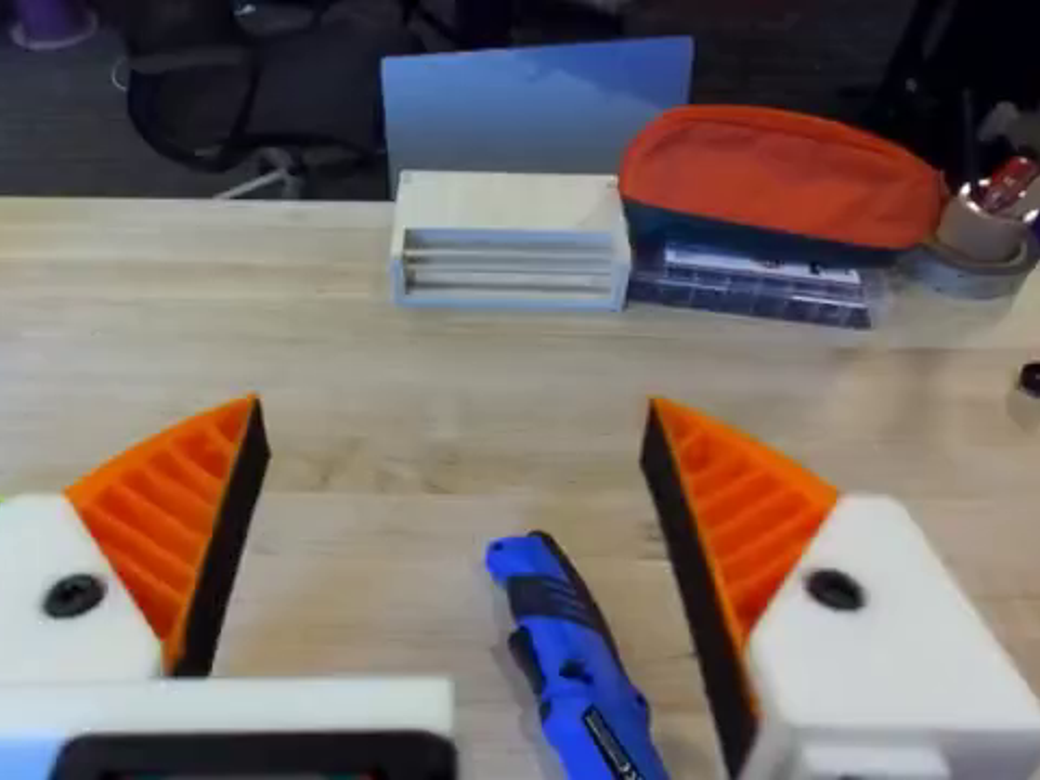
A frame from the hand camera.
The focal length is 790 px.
- Judging by the image, how wide do you think the orange pouch is, in centimeters?
= 10.8
- How long is it, the orange pouch, in centimeters?
= 23.4
- the blue screwdriver or the white box nearer to camera
= blue screwdriver
